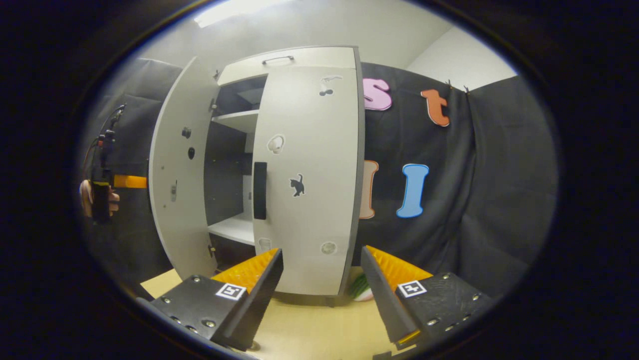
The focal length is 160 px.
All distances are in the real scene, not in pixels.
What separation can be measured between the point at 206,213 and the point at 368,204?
0.715 meters

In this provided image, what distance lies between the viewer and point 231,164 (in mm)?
637

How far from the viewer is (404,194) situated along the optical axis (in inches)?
28.85

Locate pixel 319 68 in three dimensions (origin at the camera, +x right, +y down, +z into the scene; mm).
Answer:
(-1, -400, 370)

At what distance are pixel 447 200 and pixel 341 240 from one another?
74.5cm

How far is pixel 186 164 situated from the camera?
0.359m

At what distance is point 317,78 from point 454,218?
1080 millimetres

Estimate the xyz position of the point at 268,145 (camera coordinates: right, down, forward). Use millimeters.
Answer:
(-137, -116, 403)

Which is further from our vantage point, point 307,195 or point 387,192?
point 387,192

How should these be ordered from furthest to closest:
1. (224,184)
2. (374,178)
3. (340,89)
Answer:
(374,178), (224,184), (340,89)

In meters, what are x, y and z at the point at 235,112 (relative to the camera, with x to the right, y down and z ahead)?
(-0.370, -0.356, 0.569)

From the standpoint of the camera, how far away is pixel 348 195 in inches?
15.36

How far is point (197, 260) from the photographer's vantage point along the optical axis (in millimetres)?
378

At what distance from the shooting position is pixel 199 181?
429mm

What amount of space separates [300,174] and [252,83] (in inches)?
17.71

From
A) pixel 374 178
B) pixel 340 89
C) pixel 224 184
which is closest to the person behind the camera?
pixel 340 89

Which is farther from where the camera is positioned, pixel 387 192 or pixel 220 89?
pixel 387 192

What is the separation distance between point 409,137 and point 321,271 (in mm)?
765

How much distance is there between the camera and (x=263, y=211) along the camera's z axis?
369mm

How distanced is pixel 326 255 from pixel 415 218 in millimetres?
602

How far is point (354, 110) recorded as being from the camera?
1.211 ft

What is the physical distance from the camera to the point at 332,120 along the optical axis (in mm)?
378

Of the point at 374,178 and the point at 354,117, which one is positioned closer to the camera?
the point at 354,117
